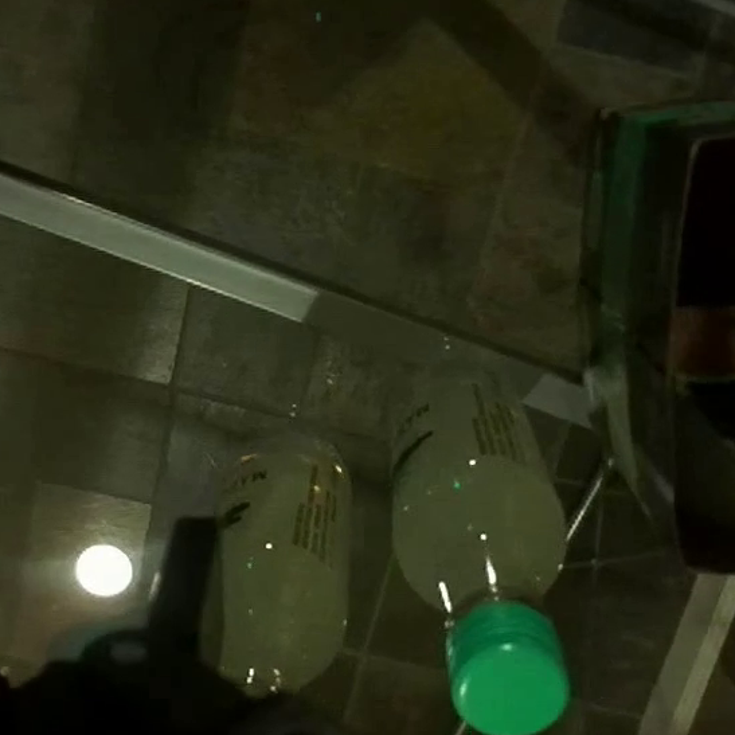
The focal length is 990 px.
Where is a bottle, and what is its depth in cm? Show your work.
Pixel: (476, 528)
Edge pixels: (394, 553), (565, 551)
Size in pixels = sqrt((565 - 394)**2 + (553 - 551)**2) = 171 px
True size ~ 4.6 cm
Distance = focal length * true size / size in pixels = 990 * 4.6 / 171 = 26.6 cm
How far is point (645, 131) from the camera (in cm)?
25.5
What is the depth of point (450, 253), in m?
1.11
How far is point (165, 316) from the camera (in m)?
0.38
